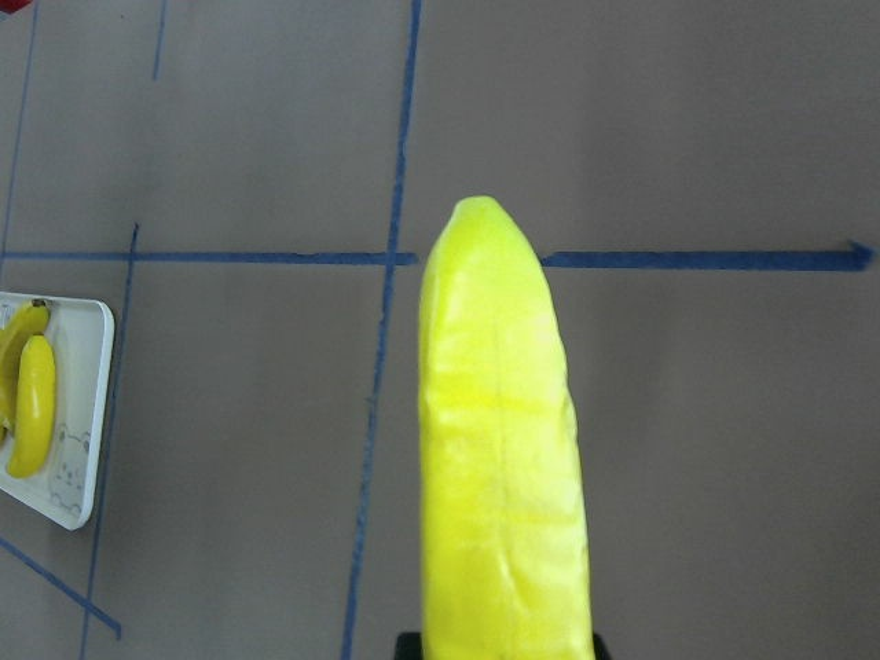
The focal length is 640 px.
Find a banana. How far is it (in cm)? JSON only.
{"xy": [505, 564], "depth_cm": 12.4}
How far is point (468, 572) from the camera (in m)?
0.125
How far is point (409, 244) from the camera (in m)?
0.482
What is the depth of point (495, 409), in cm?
13.5
